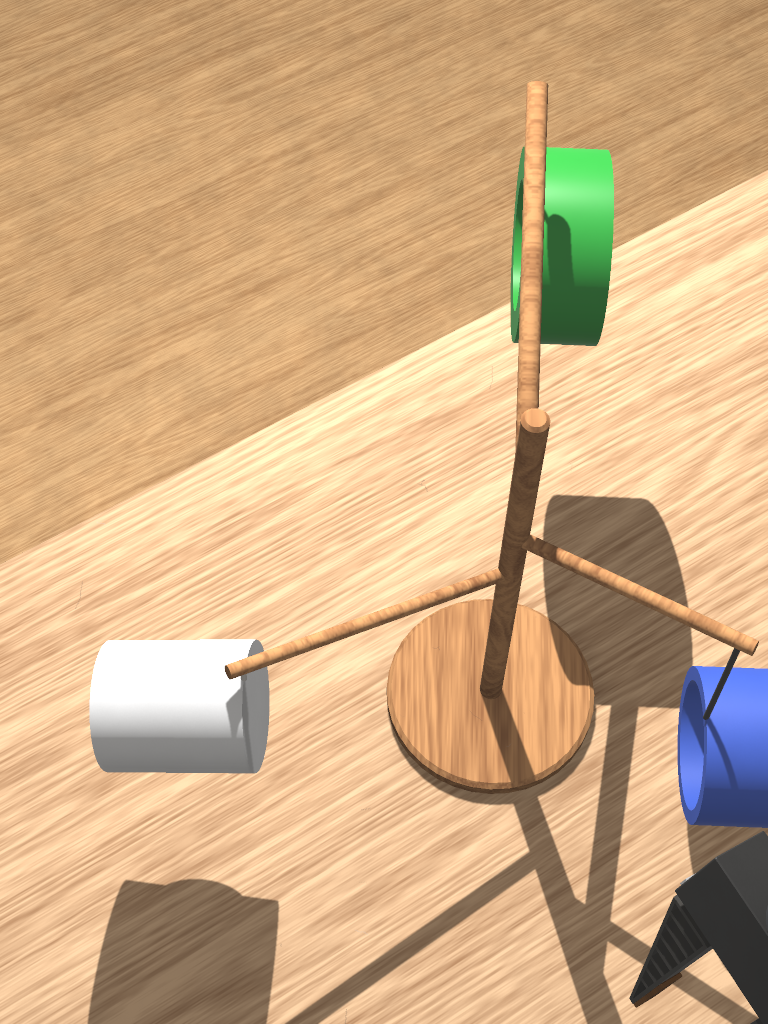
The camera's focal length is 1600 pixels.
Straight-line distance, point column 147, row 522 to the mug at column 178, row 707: 29.5 cm.
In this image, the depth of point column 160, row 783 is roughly 101.4 cm.
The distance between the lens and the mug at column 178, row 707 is 83.8 cm.
